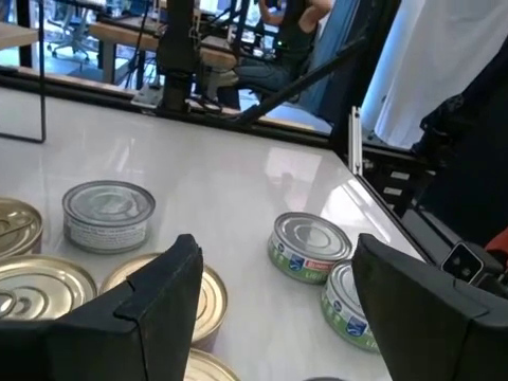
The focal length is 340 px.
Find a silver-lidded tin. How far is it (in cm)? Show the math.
Location: (108, 206)
Edges: (64, 217), (149, 217)
Span in the image = 149 - 64 = 85 px
Real span ≈ 7.5 cm
Depth = focal length * real span / span in the image = 340 * 7.5 / 85 = 30.0 cm
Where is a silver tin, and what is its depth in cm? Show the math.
Location: (341, 305)
Edges: (331, 271), (355, 344)
Span in the image = sqrt((355 - 331)^2 + (344 - 271)^2) = 77 px
Real span ≈ 6.4 cm
Depth = focal length * real span / span in the image = 340 * 6.4 / 77 = 28.3 cm
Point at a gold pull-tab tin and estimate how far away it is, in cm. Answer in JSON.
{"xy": [212, 308], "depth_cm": 23.4}
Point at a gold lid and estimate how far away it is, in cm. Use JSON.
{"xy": [25, 287], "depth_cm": 21.3}
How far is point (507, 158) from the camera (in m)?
2.109
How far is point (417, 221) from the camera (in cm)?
262.8
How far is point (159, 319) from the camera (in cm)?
6.9
